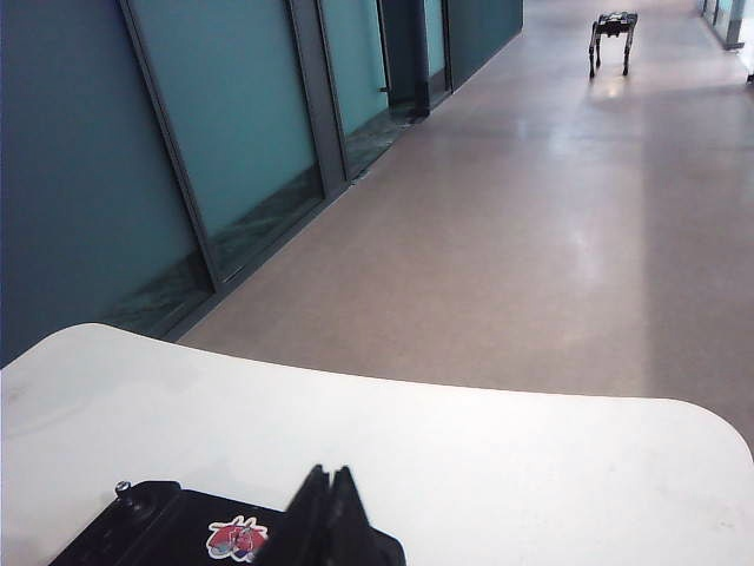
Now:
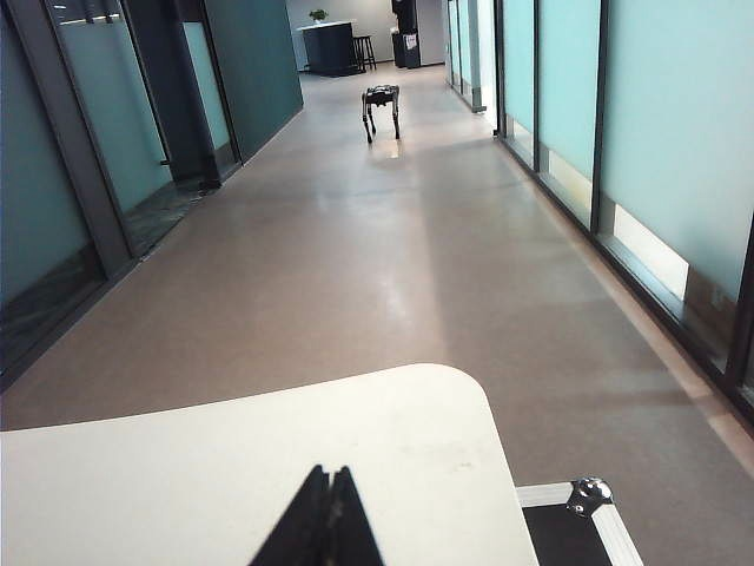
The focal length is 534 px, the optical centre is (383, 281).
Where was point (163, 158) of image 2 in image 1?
[383, 85]
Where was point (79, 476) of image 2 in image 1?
[375, 429]
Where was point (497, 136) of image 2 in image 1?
[751, 82]
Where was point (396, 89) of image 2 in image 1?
[634, 17]
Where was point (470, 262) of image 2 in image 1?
[692, 235]
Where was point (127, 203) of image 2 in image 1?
[348, 127]
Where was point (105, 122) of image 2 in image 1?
[339, 48]
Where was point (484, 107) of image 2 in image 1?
[741, 44]
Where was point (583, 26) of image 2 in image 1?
out of view
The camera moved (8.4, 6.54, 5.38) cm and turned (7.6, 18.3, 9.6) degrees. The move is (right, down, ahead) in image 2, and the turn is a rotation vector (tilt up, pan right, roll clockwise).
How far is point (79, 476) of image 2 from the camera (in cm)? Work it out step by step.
Same point in image 1: (375, 429)
Lens distortion: small
With the camera's turn undone = (375, 429) rotated by (-7.6, -18.3, -9.6) degrees = (228, 533)
Disparity in x = 228 - 79 = 149 px
Pixels from centre = 228 - 383 = -155 px
Depth = (focal length × move right - pixels from centre × move ahead) / disparity = (534 × 8.4 - (-155) × 5.38) / 149 = (4485.6 - (-833.9)) / 149 = 5319.5 / 149 = 35.7 cm
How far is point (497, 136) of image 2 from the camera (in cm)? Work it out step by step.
Same point in image 1: (751, 82)
Lens distortion: small
With the camera's turn undone = (751, 82) rotated by (-7.6, -18.3, -9.6) degrees = (505, 145)
Disparity in y = 145 - 136 = 9 px, too small to triangulate
Depth ≈ 432.3 cm
